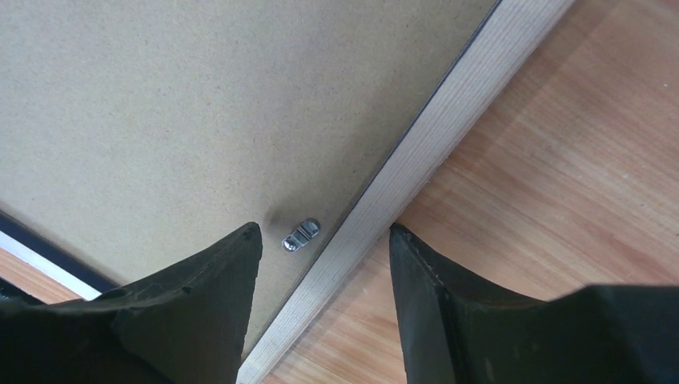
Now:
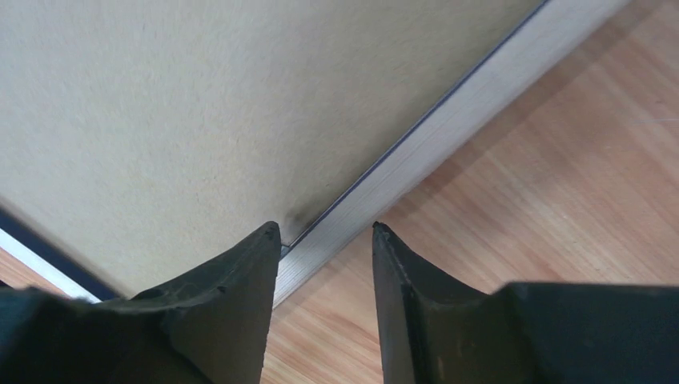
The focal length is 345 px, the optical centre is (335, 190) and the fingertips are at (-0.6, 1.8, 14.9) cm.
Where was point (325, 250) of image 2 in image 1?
[357, 248]
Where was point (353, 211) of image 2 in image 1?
[377, 204]
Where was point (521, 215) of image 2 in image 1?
[569, 182]
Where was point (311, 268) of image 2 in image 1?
[346, 269]
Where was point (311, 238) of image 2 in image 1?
[341, 234]
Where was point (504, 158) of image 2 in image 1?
[539, 120]
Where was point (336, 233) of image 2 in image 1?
[365, 229]
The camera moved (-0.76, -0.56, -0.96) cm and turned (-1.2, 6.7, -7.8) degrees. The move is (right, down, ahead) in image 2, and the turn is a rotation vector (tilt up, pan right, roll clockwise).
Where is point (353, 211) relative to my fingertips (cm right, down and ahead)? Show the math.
Match in image 1: (377, 204)
Lens distortion: small
Without the rotation = (377, 204) rotated by (1.2, -6.7, 7.8) degrees = (335, 200)
Disparity in x = 335 − 353 = -18 px
Pixels from centre = 335 − 335 = 0 px
Depth = (focal length × move right − pixels from centre × move ahead) ÷ disparity = (345 × (-0.76) − 0 × (-0.96)) ÷ (-18) = (-262.2 − 0) ÷ (-18) = -262.2 ÷ (-18) = 14.6 cm
Right of the camera = (x − centre x) × depth ÷ focal length = (353 − 335) × 14.6 ÷ 345 = 0.8 cm
Down from the camera = (y − centre y) × depth ÷ focal length = (211 − 190) × 14.6 ÷ 345 = 0.9 cm
From the fingertips = (right, down, depth) − fingertips = (0.8, 0.9, 14.6) − (-0.6, 1.8, 14.9) = (1.4, -0.9, -0.3) cm
If I closed now, would that point be between the fingertips? yes
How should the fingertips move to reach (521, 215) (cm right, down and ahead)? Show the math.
Match in image 1: (569, 182)
Lens distortion: small
Without the rotation = (569, 182) rotated by (1.2, -6.7, 7.8) degrees = (514, 203)
Disparity in y = 203 − 215 = -12 px
Pixels from centre = 203 − 190 = 13 px
Depth = (focal length × move down − pixels from centre × move ahead) ÷ disparity = (345 × (-0.56) − 13 × (-0.96)) ÷ (-12) = (-193.2 − (-12.48)) ÷ (-12) = -180.72 ÷ (-12) = 15.1 cm
Right of the camera = (x − centre x) × depth ÷ focal length = (521 − 335) × 15.1 ÷ 345 = 8.1 cm
Down from the camera = (y − centre y) × depth ÷ focal length = (215 − 190) × 15.1 ÷ 345 = 1.1 cm
From the fingertips = (right, down, depth) − fingertips = (8.1, 1.1, 15.1) − (-0.6, 1.8, 14.9) = (8.7, -0.7, 0.2) cm
If I closed now, would that point be between the fingertips? no
